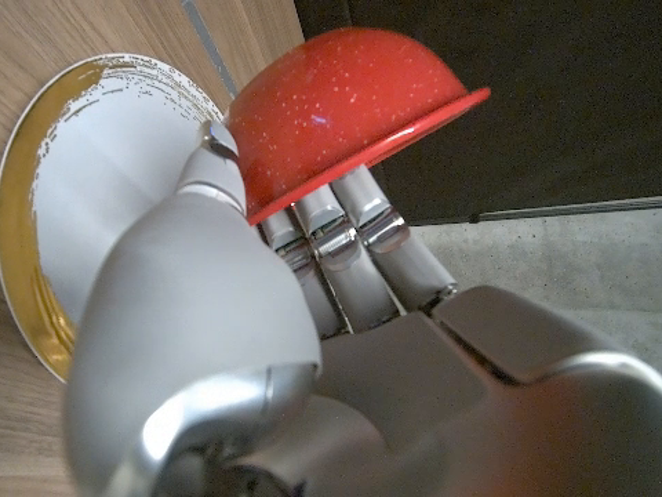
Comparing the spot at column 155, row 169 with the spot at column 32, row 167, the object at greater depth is the spot at column 155, row 169.
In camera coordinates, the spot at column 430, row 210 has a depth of 942 millimeters.
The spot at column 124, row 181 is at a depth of 211 millimeters.
